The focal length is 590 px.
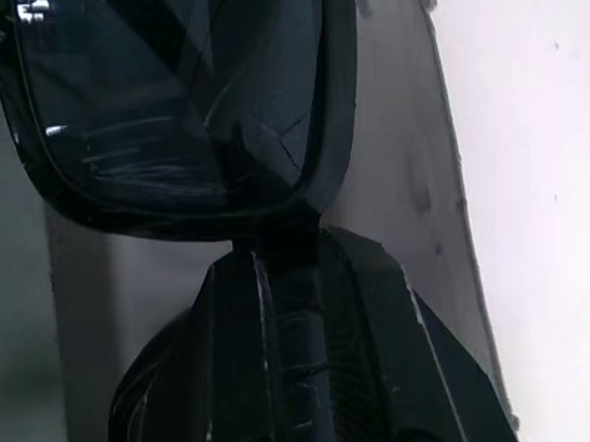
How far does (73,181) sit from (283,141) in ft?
0.111

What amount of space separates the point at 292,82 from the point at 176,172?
2.4 centimetres

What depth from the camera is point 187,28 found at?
3.63 inches

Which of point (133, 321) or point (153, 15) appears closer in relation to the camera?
point (153, 15)

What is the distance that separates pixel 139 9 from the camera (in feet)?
0.296

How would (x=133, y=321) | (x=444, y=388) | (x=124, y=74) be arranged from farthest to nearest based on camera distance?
(x=133, y=321)
(x=124, y=74)
(x=444, y=388)

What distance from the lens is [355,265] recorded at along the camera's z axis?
79 millimetres

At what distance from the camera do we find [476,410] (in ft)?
0.212

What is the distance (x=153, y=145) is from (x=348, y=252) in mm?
35

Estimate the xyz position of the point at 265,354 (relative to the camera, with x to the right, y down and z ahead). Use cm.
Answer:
(-0.3, 1.5, 6.6)

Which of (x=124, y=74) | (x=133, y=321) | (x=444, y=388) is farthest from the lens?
(x=133, y=321)

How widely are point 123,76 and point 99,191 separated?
0.019m

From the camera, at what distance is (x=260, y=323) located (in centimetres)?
7.0

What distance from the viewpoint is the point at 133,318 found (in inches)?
5.24

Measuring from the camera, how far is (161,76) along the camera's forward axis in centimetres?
9.1

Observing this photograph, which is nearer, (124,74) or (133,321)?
(124,74)

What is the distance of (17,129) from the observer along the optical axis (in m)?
0.084

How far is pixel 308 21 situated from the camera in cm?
9.7

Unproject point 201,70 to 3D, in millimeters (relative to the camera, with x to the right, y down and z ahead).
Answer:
(-15, -24, 93)

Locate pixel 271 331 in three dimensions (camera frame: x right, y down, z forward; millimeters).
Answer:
(-3, 13, 70)

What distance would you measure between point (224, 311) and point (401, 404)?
24mm

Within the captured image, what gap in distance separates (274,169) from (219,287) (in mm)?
26

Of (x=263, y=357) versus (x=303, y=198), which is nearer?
(x=263, y=357)
